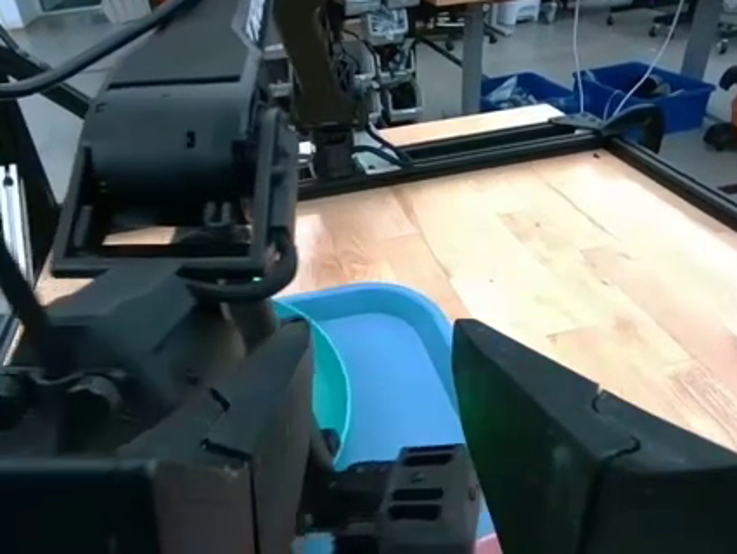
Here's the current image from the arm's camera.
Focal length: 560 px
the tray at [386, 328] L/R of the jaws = right
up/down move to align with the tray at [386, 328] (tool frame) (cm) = 18.3 down
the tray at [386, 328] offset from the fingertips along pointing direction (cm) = 33.5
